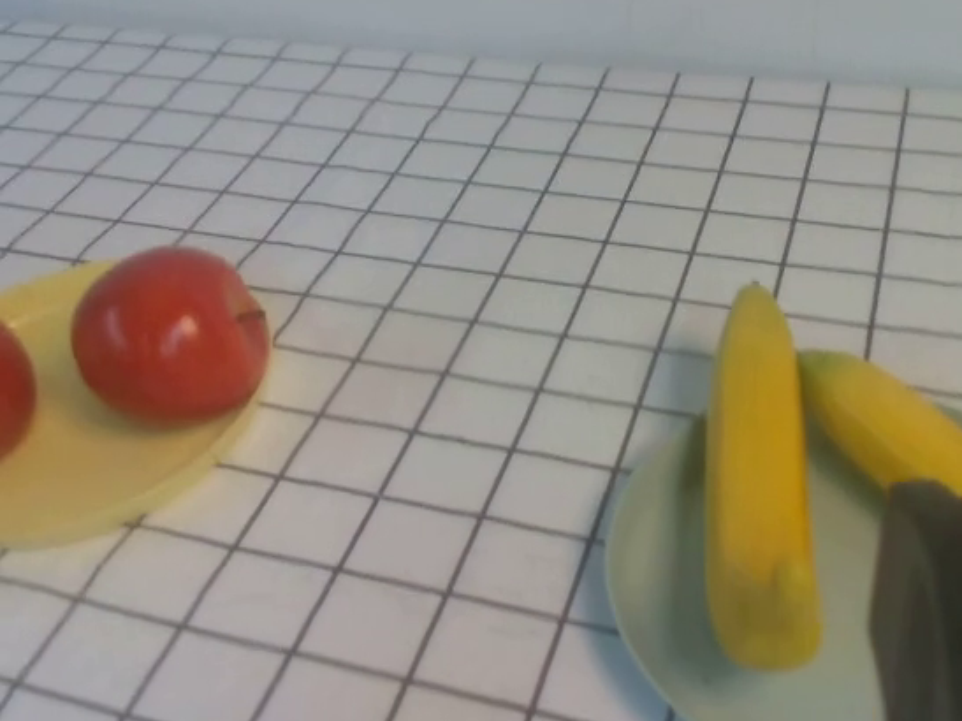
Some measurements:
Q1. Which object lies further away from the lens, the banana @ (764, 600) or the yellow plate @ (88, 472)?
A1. Comparing the yellow plate @ (88, 472) and the banana @ (764, 600), the more distant object is the yellow plate.

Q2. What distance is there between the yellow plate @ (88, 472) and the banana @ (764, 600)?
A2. The yellow plate @ (88, 472) and the banana @ (764, 600) are 32.1 cm apart.

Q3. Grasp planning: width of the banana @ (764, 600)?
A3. The real-world width of the banana @ (764, 600) is close to 3.6 cm.

